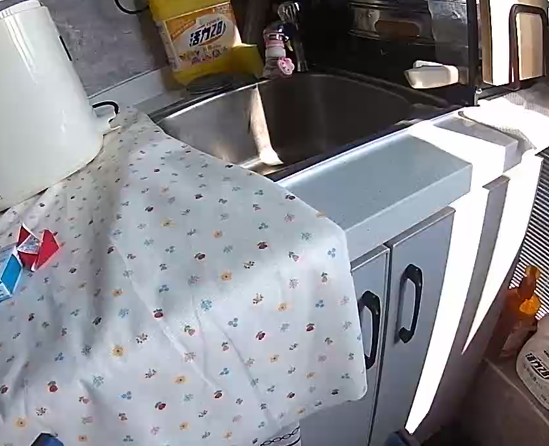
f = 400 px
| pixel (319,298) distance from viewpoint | 12 inches |
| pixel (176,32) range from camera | 25 inches |
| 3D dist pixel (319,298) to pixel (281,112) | 18 inches |
